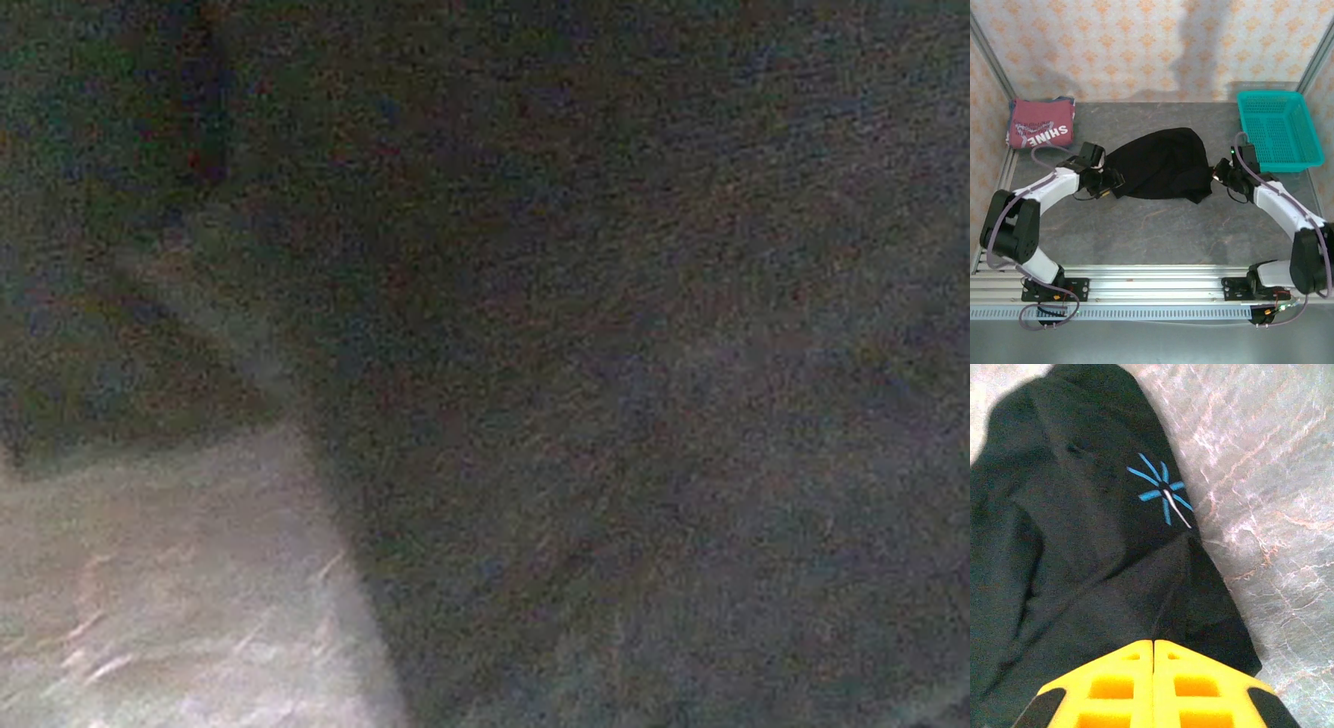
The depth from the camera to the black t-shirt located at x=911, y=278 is 14.3 centimeters.
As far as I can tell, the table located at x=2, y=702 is 11.9 centimeters from the camera.
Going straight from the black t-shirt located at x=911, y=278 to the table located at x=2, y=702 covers 11.0 centimeters.
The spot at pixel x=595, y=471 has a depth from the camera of 13.5 centimeters.
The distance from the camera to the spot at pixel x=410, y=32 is 11.8 centimeters.
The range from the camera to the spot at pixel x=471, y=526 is 13.1 centimeters.
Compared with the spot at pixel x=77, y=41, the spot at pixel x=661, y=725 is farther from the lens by 3.2 centimeters.
